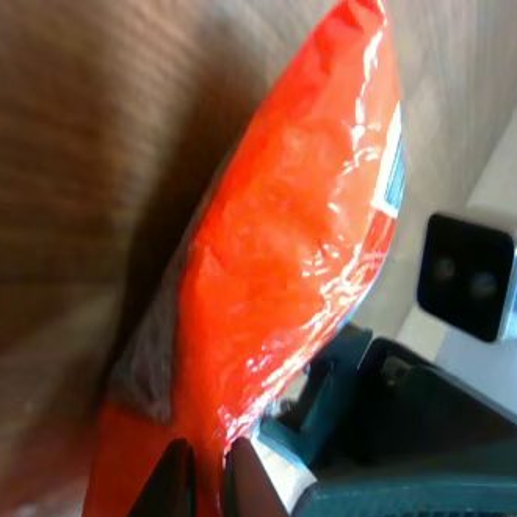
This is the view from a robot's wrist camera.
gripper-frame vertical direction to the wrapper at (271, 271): Up.
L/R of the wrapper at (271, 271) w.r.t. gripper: Right.
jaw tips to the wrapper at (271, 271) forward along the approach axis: 1.5 centimetres.
